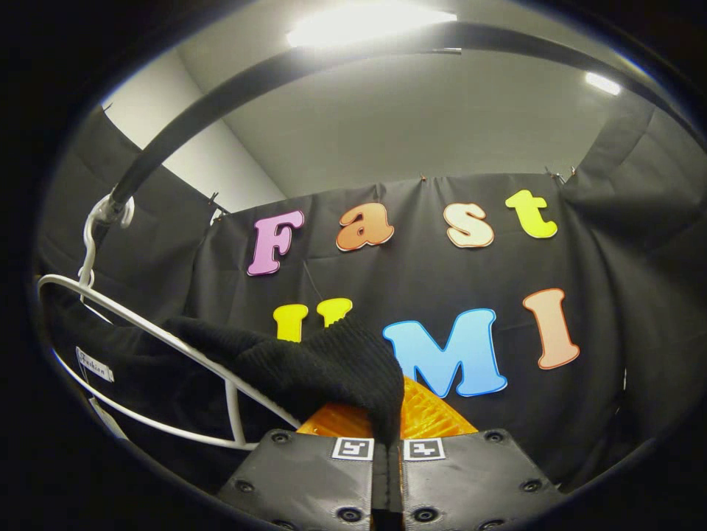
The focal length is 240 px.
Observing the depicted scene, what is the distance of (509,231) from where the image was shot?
0.715m

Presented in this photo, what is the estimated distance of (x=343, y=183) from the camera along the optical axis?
8.402 feet

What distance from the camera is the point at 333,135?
197.2cm

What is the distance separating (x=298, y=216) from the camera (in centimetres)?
105.6

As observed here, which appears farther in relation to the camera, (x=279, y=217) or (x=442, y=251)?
(x=279, y=217)

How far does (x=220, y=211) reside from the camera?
4.496 feet

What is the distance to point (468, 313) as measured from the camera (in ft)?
2.007

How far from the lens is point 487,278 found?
64.9 cm

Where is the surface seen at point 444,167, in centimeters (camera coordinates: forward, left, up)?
(222.2, -95.0, 122.0)

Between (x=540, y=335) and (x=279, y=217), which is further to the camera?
(x=279, y=217)

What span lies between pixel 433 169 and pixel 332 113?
4.123 ft

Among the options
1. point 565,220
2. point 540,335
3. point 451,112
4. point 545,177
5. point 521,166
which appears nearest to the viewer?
point 540,335

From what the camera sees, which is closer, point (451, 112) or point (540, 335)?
point (540, 335)

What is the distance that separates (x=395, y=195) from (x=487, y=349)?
790mm

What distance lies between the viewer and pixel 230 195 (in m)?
2.207

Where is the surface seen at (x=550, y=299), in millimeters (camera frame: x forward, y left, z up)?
(535, -605, -116)

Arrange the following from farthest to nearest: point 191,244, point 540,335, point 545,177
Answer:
point 191,244 > point 545,177 > point 540,335

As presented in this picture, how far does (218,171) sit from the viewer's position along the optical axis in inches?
77.80

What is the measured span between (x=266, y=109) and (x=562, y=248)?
2.494 m

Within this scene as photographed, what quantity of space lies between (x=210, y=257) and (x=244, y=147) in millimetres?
1898

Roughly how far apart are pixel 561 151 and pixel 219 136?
12.257ft

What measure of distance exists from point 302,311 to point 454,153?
229.7 centimetres

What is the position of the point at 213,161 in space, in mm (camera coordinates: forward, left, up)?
(1868, 1480, 1193)
